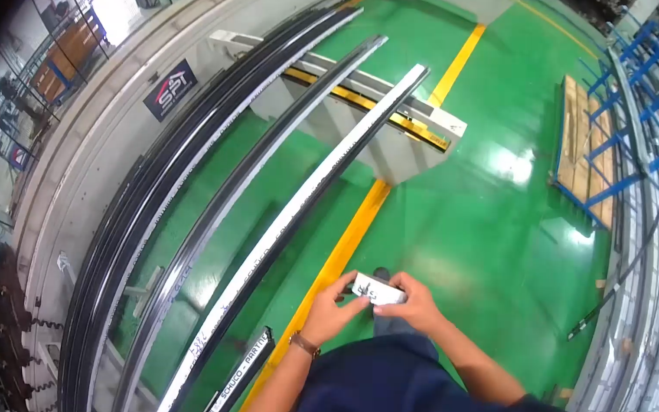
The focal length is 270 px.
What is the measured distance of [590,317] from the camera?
4.171ft

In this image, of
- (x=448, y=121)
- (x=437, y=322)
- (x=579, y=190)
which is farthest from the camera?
(x=579, y=190)

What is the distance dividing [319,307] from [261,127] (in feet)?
5.310

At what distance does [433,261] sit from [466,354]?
3.621 ft

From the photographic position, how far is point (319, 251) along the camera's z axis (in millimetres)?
1530

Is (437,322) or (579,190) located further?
(579,190)

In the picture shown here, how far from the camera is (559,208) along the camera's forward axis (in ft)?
5.250

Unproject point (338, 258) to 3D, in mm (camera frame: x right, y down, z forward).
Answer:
(51, 304, 1531)

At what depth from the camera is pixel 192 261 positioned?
31.98 inches

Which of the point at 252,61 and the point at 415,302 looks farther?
the point at 252,61

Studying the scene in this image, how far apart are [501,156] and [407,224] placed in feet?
3.623

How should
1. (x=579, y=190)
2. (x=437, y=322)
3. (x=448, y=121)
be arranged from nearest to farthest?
(x=437, y=322), (x=448, y=121), (x=579, y=190)

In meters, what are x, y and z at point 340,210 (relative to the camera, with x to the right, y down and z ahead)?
(0.069, 0.027, 1.628)

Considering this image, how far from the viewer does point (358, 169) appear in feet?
5.549

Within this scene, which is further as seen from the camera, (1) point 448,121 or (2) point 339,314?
(1) point 448,121

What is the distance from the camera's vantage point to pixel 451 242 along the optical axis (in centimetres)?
135.9

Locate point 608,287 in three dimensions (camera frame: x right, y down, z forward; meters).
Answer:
(2.432, 0.662, 1.275)

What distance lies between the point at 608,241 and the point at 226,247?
10.719 feet

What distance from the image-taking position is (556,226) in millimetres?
1549

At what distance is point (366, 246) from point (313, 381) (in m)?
1.237

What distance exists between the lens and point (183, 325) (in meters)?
1.533

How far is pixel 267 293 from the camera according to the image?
1.495 metres

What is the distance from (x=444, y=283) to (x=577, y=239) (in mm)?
1447
